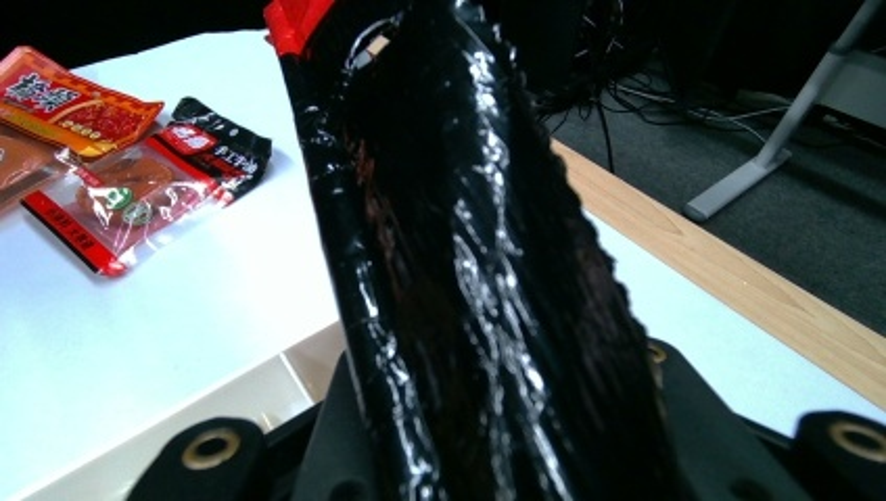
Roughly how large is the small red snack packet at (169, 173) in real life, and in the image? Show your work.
True size ≈ 15.0 cm
Opposite edges: (64, 241), (240, 128)
Apparent size = √((240 - 64)² + (241 - 128)²) = 209 px
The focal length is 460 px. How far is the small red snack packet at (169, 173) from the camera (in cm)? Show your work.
Depth = focal length · true size / apparent size = 460 · 15.0 / 209 = 33.0 cm
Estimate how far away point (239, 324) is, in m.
0.27
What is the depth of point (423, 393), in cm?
6.1
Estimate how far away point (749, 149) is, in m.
1.56
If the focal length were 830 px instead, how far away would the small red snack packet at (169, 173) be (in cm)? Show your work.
Depth = focal length · true size / apparent size = 830 · 15.0 / 209 = 59.6 cm
